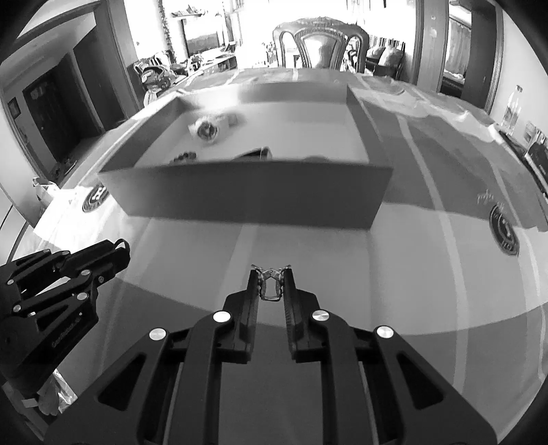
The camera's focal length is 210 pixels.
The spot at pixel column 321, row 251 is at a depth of 17 cm.
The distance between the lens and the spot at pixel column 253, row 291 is 10 cm.
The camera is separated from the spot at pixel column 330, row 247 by 17 cm.
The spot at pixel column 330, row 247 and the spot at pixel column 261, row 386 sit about 12 cm from each other.
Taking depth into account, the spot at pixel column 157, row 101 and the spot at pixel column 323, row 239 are 69 cm apart.
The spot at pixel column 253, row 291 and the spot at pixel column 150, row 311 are 12 cm apart.
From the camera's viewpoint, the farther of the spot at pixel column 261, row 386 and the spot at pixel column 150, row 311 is the spot at pixel column 150, row 311.
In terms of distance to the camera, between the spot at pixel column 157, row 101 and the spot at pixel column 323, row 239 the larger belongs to the spot at pixel column 157, row 101.
